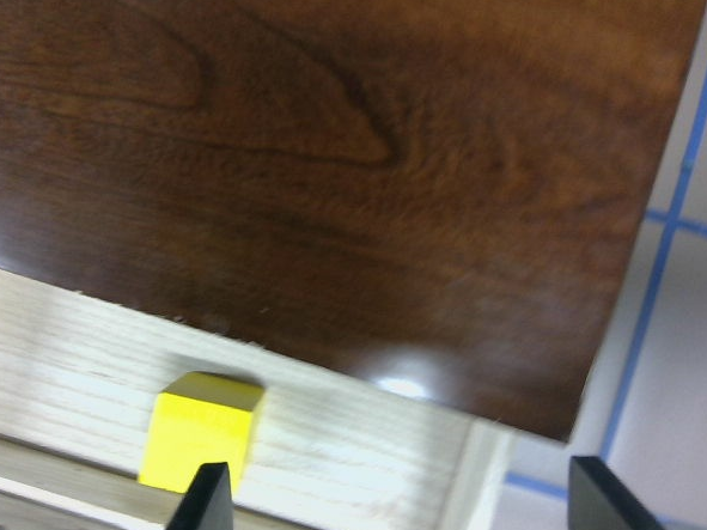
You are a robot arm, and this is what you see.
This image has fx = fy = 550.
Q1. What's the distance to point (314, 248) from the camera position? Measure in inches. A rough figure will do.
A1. 10 in

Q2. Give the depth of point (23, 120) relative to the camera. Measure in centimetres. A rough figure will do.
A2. 24 cm

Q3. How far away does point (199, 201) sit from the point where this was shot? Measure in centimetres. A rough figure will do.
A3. 25 cm

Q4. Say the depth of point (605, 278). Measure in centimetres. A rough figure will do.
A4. 25 cm

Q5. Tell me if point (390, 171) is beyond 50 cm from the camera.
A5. no

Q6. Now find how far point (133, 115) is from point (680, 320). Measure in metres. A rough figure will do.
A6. 0.45 m

